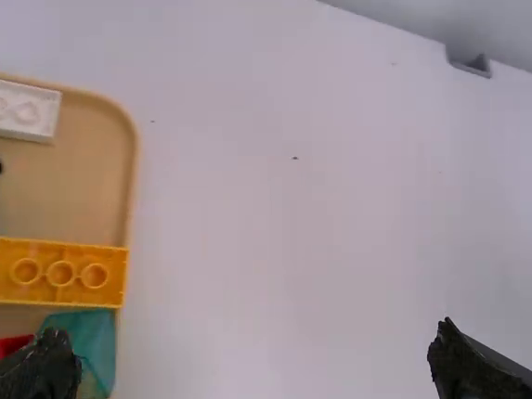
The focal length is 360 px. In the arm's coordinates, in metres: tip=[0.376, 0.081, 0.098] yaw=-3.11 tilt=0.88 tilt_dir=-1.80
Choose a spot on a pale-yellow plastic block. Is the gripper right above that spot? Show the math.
Pale-yellow plastic block: pixel (30, 271)
Going straight down, the gripper lands at: (179, 358)
Offset right in the picture ≈ -0.081 m
Offset up in the picture ≈ 0.041 m
Picture right, in the arm's axes = (cos(yaw), sin(yaw)) = (cos(-3.11), sin(-3.11)) = (-1.000, -0.032)
Picture up, in the arm's axes = (-sin(yaw), cos(yaw)) = (0.032, -1.000)
Move = offset right × picture right + offset up × picture up = -0.081 × (-1.000, -0.032) + 0.041 × (0.032, -1.000) = (0.082, -0.038) m
New position = tip + move = (0.376, 0.081) + (0.082, -0.038) = (0.458, 0.043) m
Distance to move = √(0.082² + (-0.038)²) = 0.090 m
Lined up (within 0.02 m)? 0.090 ≥ 0.02, so no
